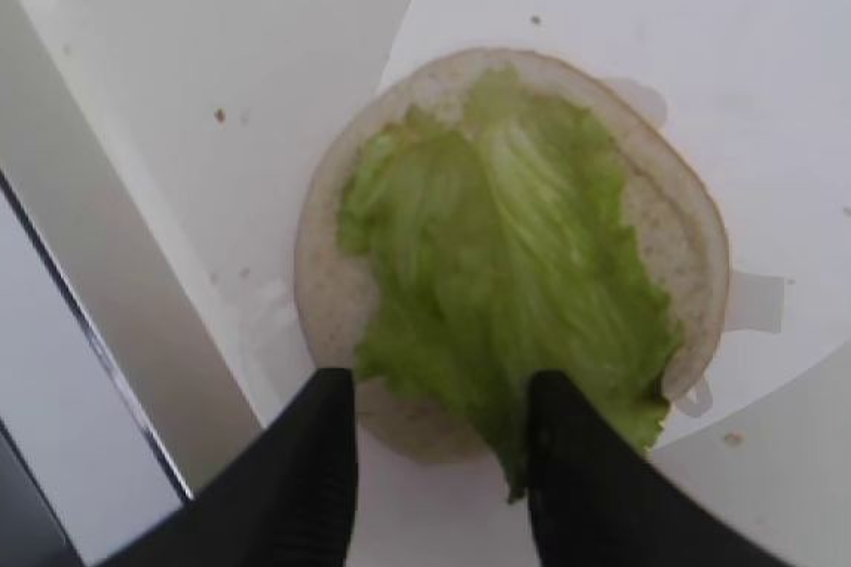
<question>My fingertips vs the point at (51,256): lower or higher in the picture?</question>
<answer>lower</answer>
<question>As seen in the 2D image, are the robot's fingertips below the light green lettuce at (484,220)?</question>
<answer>yes</answer>
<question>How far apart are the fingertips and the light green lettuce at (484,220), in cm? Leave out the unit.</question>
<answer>2.9</answer>
